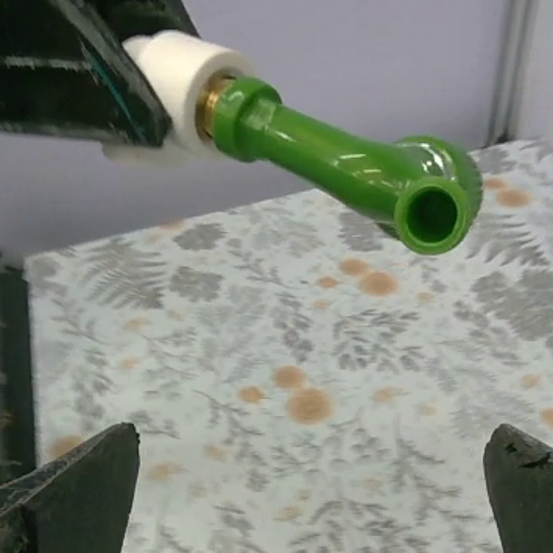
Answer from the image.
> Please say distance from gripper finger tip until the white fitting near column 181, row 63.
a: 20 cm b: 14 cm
b
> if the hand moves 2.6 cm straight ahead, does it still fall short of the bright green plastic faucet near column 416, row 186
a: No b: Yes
b
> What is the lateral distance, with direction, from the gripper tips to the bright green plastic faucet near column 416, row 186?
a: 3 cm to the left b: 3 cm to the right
b
